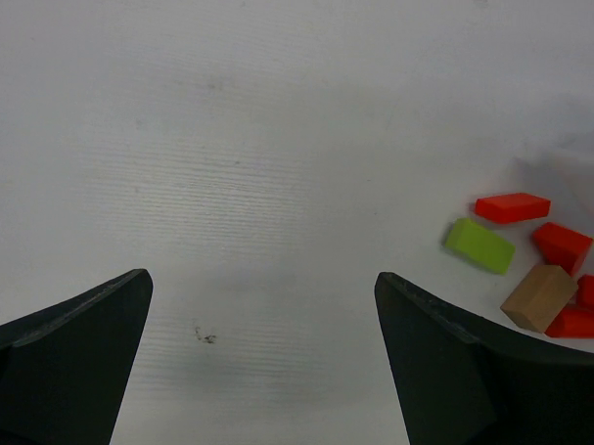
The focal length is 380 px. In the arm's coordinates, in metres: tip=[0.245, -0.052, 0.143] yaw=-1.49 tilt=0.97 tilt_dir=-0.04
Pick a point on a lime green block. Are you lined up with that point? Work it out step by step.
Lime green block: pixel (471, 240)
Spot straight below the gripper: (238, 272)
Offset right in the image ≈ 0.176 m
Offset up in the image ≈ 0.025 m
Image right, in the arm's axes = (cos(yaw), sin(yaw)) = (cos(-1.49), sin(-1.49)) = (0.081, -0.997)
Image up, in the arm's axes = (-sin(yaw), cos(yaw)) = (0.997, 0.081)
Move = offset right * image right + offset up * image up = 0.176 * (0.081, -0.997) + 0.025 * (0.997, 0.081) = (0.039, -0.173) m
Goal = tip + move = (0.245, -0.052) + (0.039, -0.173) = (0.284, -0.225) m
Distance to move = sqrt(0.039^2 + (-0.173)^2) = 0.177 m
Lined up (within 0.02 m)? 0.177 >= 0.02, so no
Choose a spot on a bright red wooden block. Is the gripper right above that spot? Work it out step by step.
Bright red wooden block: pixel (510, 207)
Spot straight below the gripper: (238, 272)
Offset right in the image ≈ 0.199 m
Offset up in the image ≈ 0.048 m
Image right, in the arm's axes = (cos(yaw), sin(yaw)) = (cos(-1.49), sin(-1.49)) = (0.081, -0.997)
Image up, in the arm's axes = (-sin(yaw), cos(yaw)) = (0.997, 0.081)
Move = offset right * image right + offset up * image up = 0.199 * (0.081, -0.997) + 0.048 * (0.997, 0.081) = (0.064, -0.195) m
Goal = tip + move = (0.245, -0.052) + (0.064, -0.195) = (0.309, -0.247) m
Distance to move = sqrt(0.064^2 + (-0.195)^2) = 0.205 m
Lined up (within 0.02 m)? 0.205 >= 0.02, so no
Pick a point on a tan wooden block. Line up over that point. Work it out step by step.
Tan wooden block: pixel (547, 289)
Spot straight below the gripper: (238, 272)
Offset right in the image ≈ 0.236 m
Offset up in the image ≈ -0.012 m
Image right, in the arm's axes = (cos(yaw), sin(yaw)) = (cos(-1.49), sin(-1.49)) = (0.081, -0.997)
Image up, in the arm's axes = (-sin(yaw), cos(yaw)) = (0.997, 0.081)
Move = offset right * image right + offset up * image up = 0.236 * (0.081, -0.997) + (-0.012) * (0.997, 0.081) = (0.007, -0.236) m
Goal = tip + move = (0.245, -0.052) + (0.007, -0.236) = (0.252, -0.288) m
Distance to move = sqrt(0.007^2 + (-0.236)^2) = 0.236 m
Lined up before moving (within 0.02 m)? 0.236 >= 0.02, so no
